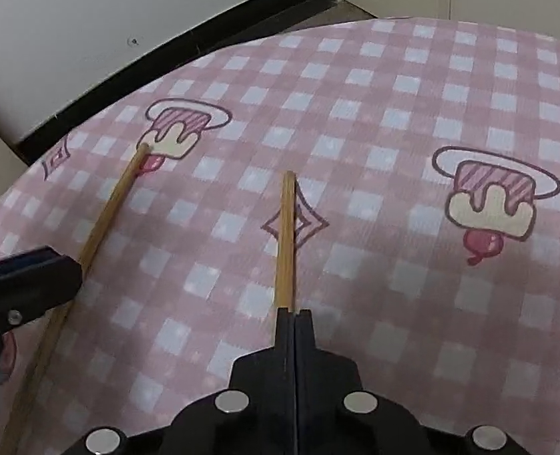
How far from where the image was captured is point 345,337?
0.131 metres

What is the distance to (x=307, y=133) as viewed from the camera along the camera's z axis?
180mm

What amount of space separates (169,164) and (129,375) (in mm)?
98

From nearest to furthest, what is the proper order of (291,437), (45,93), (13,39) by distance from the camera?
(291,437) → (13,39) → (45,93)

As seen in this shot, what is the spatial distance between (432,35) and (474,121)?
0.069m

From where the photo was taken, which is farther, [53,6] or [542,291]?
[53,6]

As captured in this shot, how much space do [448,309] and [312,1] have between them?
1654 mm

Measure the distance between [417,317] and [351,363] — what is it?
0.044 metres

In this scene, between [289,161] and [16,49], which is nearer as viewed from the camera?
[289,161]

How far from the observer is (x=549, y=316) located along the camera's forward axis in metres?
0.116

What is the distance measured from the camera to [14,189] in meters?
0.213

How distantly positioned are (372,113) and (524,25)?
0.990 feet

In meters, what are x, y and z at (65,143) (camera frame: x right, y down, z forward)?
(-0.129, -0.050, 0.220)

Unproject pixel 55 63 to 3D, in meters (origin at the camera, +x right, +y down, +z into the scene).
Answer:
(-0.775, -0.559, 1.190)

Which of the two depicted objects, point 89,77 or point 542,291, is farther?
point 89,77

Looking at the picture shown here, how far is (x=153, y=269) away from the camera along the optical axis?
0.161m

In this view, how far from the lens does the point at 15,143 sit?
1310mm

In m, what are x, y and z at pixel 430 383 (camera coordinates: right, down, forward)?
(0.047, 0.049, 0.117)

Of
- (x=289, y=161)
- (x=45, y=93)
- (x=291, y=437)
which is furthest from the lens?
(x=45, y=93)

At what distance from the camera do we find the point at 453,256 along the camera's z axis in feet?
0.447

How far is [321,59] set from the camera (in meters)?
0.205

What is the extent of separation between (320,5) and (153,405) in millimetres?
1649

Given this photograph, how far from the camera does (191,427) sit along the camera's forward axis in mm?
71
